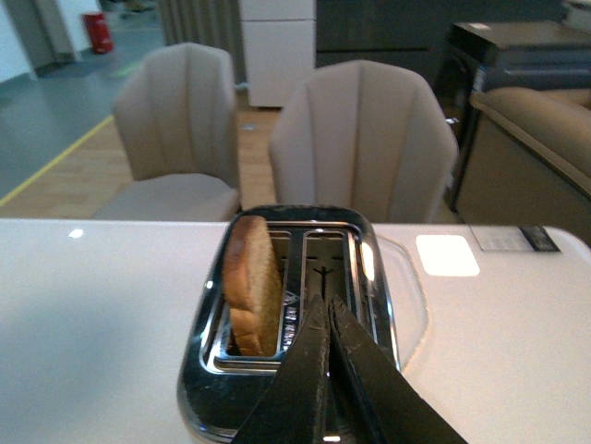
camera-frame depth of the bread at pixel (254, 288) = 27.9 centimeters
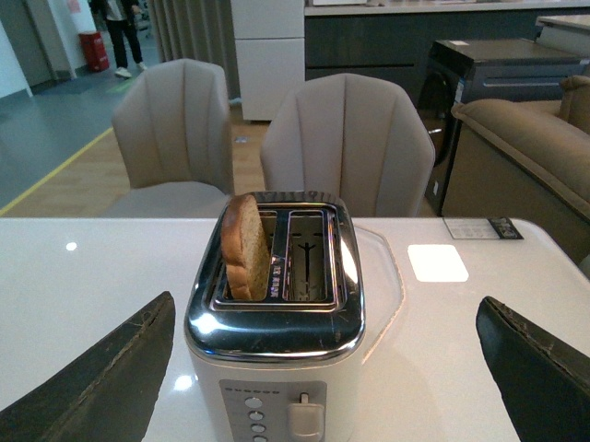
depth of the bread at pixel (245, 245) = 34.1 centimeters
